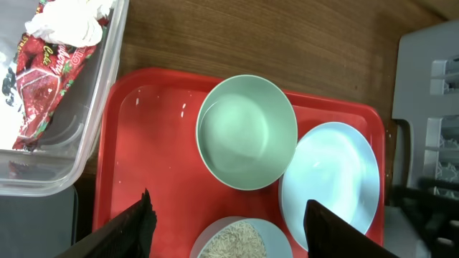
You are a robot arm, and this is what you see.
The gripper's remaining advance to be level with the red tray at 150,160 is 13.6cm.
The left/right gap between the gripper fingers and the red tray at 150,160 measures 8.3cm left.
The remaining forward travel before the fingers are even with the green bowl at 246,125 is 19.5cm.
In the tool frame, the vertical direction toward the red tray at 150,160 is down.
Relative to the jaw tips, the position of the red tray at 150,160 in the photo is higher.
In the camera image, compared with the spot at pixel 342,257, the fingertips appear higher.
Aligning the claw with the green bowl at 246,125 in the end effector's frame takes 2.1cm right and 5.2cm down.
